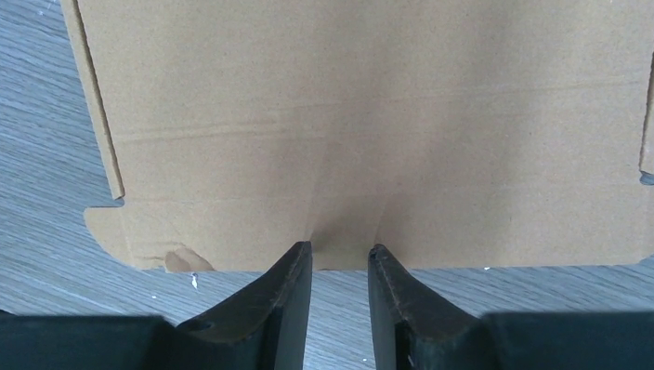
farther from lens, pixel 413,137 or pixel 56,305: Pixel 56,305.
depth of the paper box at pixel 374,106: 14.9cm.
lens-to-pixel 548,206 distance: 14.9cm.
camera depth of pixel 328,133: 15.5cm.
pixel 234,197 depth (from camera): 16.9cm.
